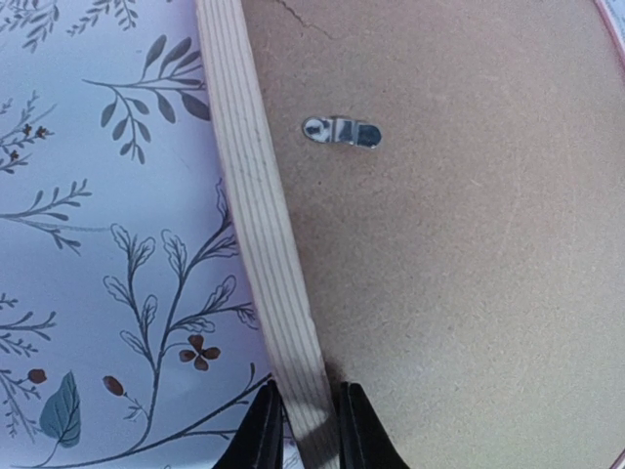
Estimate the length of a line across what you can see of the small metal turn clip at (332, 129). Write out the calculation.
True size ≈ 2.5 cm
Edges: (302, 126), (381, 135)
Apparent size = √((381 − 302)² + (135 − 126)²) = 80 px
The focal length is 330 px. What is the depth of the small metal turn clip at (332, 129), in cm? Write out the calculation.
Depth = focal length × true size ÷ apparent size = 330 × 2.5 ÷ 80 = 10.3 cm
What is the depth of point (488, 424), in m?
0.116
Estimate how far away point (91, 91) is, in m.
0.090
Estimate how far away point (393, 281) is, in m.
0.106
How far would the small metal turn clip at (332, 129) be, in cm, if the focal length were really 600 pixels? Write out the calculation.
Depth = focal length × true size ÷ apparent size = 600 × 2.5 ÷ 80 = 18.8 cm
